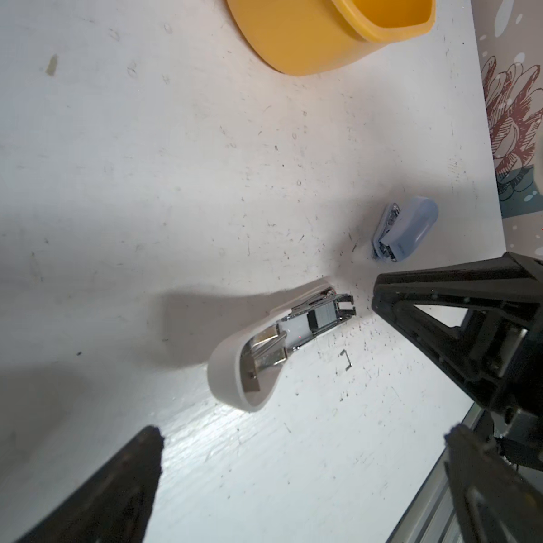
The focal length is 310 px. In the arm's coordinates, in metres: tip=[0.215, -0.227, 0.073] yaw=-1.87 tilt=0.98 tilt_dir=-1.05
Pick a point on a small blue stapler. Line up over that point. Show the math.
Small blue stapler: pixel (405, 230)
Where the gripper would land: (199, 405)
Gap right in the picture ≈ 0.147 m
Gap up in the picture ≈ 0.100 m
Picture right, in the arm's axes = (cos(yaw), sin(yaw)) = (cos(-1.87), sin(-1.87)) = (-0.295, -0.956)
Picture up, in the arm's axes = (-sin(yaw), cos(yaw)) = (0.956, -0.295)
Move = gap right × picture right + gap up × picture up = 0.147 × (-0.295, -0.956) + 0.100 × (0.956, -0.295) = (0.052, -0.170) m
Goal = tip + move = (0.215, -0.227) + (0.052, -0.170) = (0.267, -0.397) m
Distance to move = √(0.052² + (-0.170)²) = 0.178 m
Already lined up (within 0.02 m)? 0.178 ≥ 0.02, so no
